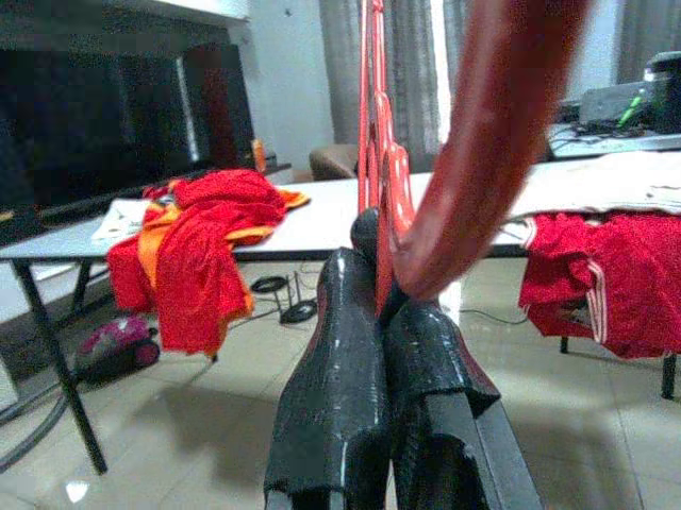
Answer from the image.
Of the two, the spot at (613, 163) and the spot at (599, 490), which one is farther back?

the spot at (599, 490)

what is distance of the red garment at (617, 267) to the camera
Roughly is fine. Don't use digits.

five hundred forty-seven millimetres

does the spot at (235, 317) exceed 380 millimetres in distance from the camera
(Y/N)

Y

depth of the spot at (629, 447)
Roughly is fine. Don't use digits.

one thousand sixty-seven millimetres

